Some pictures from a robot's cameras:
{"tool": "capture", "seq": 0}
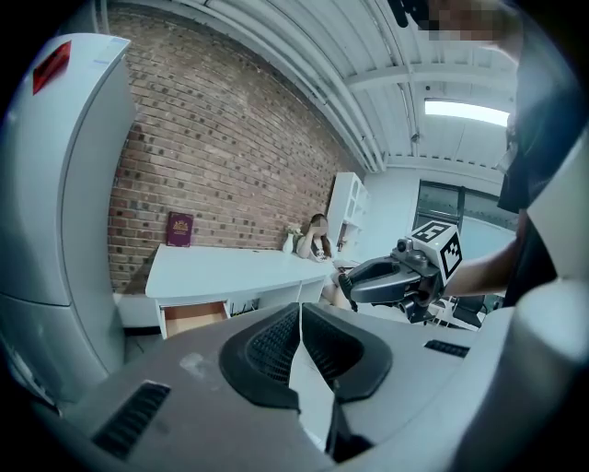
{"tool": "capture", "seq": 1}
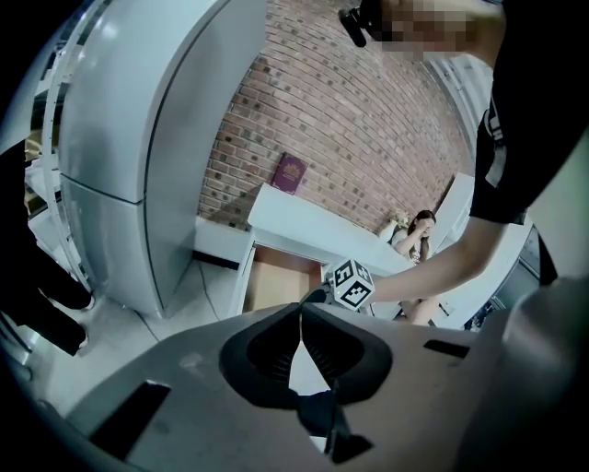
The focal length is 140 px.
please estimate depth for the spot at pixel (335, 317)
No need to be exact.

7 cm

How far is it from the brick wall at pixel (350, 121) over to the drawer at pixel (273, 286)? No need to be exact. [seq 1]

103 cm

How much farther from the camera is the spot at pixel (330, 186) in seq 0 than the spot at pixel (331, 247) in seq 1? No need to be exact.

144 cm

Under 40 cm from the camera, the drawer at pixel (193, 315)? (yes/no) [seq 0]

No

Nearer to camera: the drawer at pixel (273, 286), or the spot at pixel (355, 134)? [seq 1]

The drawer at pixel (273, 286)

